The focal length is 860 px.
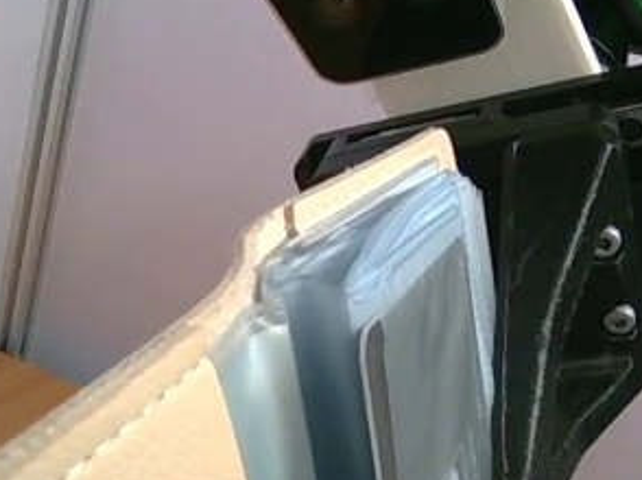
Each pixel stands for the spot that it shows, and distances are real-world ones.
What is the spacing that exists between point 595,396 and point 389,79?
86 mm

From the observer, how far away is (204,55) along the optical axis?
2.749ft

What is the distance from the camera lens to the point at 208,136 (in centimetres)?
84.9

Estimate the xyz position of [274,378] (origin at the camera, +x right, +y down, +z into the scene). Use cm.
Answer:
(-0.5, 1.4, 8.4)

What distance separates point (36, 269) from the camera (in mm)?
931

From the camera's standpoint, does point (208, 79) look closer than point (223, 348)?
No

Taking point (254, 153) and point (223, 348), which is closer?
point (223, 348)

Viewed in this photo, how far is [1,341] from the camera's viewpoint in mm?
948

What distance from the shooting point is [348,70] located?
0.610 ft

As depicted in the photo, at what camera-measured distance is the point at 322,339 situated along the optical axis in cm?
8.9

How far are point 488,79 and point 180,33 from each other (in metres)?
0.68

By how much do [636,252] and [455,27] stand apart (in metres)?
0.06

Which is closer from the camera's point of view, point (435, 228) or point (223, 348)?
point (223, 348)

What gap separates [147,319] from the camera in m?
0.90

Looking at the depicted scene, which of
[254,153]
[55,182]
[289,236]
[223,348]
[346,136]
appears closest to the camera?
[223,348]

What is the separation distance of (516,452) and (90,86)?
809 millimetres

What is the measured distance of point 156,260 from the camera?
34.92 inches

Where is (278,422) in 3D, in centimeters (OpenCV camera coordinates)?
(-0.4, 1.8, 8.3)

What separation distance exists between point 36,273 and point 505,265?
0.84 metres

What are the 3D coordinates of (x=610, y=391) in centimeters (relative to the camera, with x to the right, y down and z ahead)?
(6.1, 3.2, 17.4)

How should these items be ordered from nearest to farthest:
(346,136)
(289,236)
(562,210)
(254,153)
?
(289,236)
(562,210)
(346,136)
(254,153)

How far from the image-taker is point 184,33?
84.1cm

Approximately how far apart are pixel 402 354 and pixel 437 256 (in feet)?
0.07
